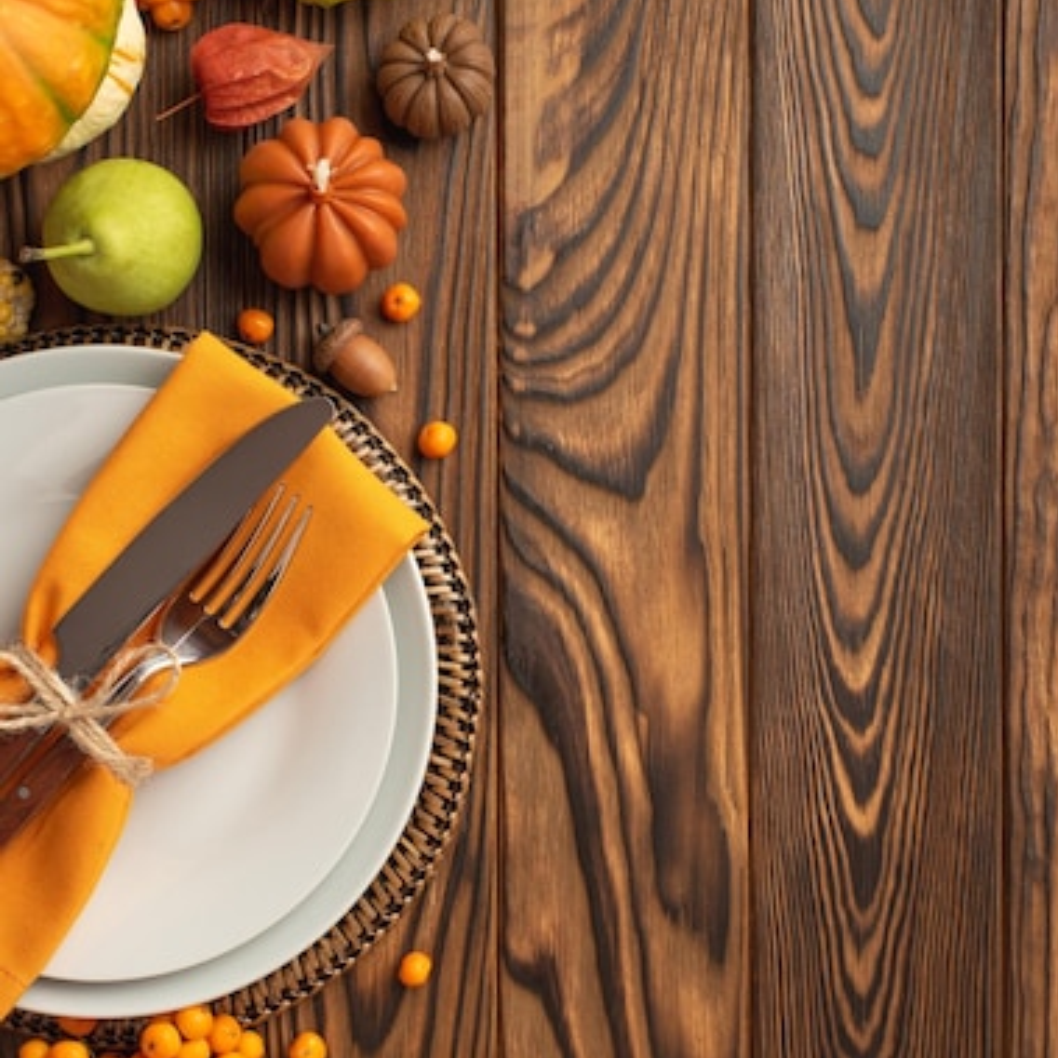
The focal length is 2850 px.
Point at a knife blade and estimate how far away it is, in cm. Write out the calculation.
Location: (180, 540)
Opposite edges: (57, 668), (322, 395)
Apparent size = √((322 − 57)² + (668 − 395)²) = 380 px
Actual size ≈ 12.6 cm
Depth = focal length × actual size ÷ apparent size = 2850 × 12.6 ÷ 380 = 94.5 cm
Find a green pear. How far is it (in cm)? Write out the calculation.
Location: (121, 235)
Opposite edges: (20, 252), (202, 227)
Apparent size = √((202 − 20)² + (252 − 227)²) = 184 px
Actual size ≈ 6.1 cm
Depth = focal length × actual size ÷ apparent size = 2850 × 6.1 ÷ 184 = 94.5 cm
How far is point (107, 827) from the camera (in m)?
0.945
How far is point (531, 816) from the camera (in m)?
1.002
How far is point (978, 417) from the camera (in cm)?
101.0
